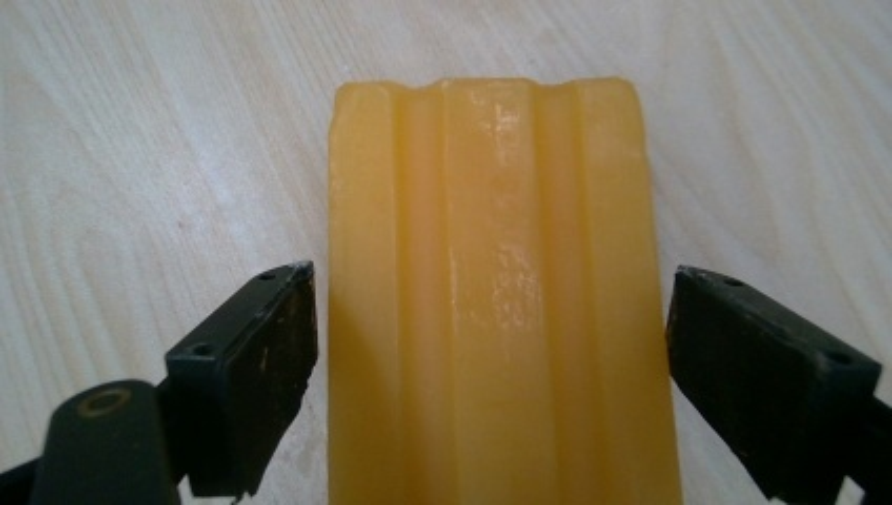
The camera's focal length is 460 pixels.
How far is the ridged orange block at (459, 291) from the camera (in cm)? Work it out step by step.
Real size: about 6.1 cm
Edges: (329, 291), (659, 291)
Size in the image = 659 - 329 = 330 px
Depth = focal length * real size / size in the image = 460 * 6.1 / 330 = 8.5 cm
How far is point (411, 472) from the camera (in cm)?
9.5
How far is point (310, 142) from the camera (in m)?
0.132
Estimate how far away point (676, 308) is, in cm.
8.7
